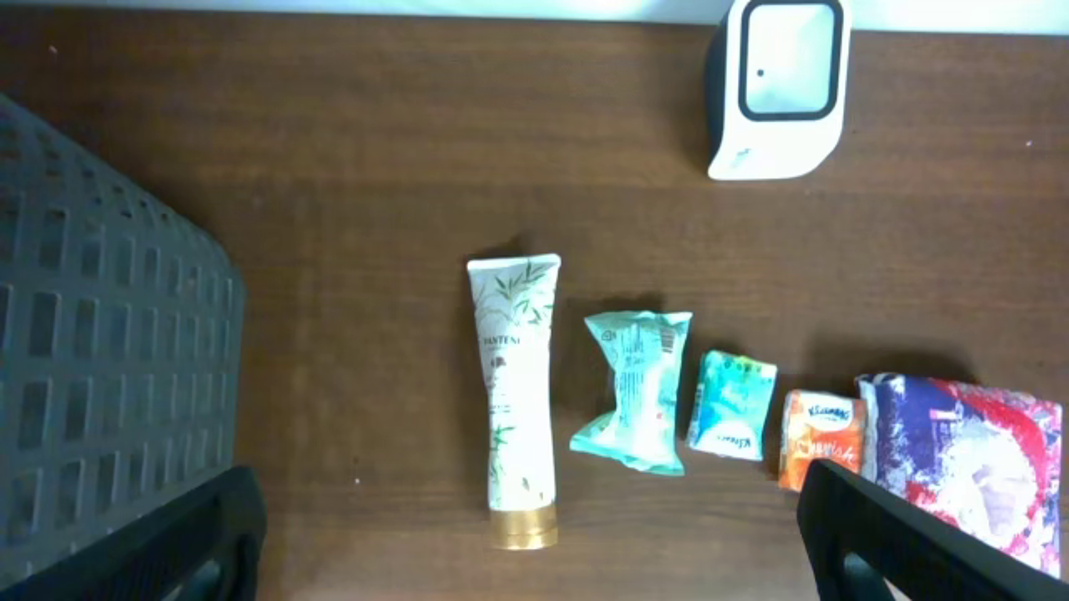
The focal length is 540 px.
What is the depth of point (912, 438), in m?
0.377
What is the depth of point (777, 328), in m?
0.443
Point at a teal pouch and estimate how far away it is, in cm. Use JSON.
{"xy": [640, 336], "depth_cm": 40.0}
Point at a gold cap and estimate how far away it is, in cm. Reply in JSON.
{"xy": [521, 528], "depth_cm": 37.8}
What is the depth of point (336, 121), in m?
0.459
